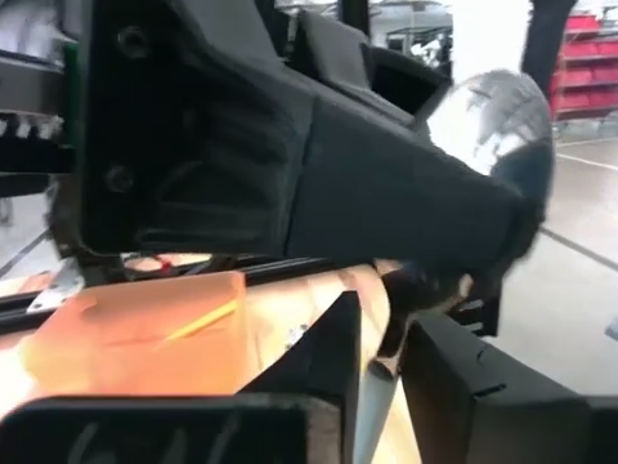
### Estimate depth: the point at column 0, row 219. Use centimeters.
341.6

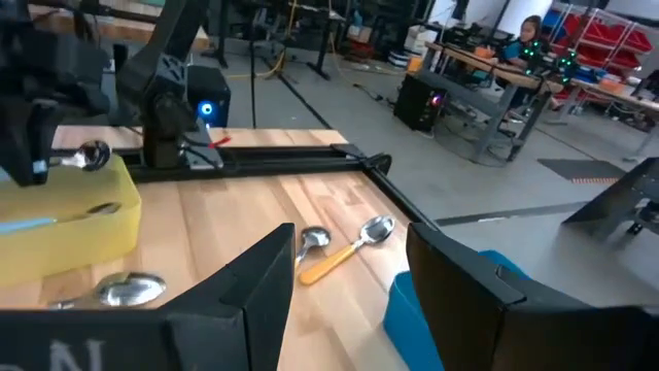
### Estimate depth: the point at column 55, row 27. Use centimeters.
110.8

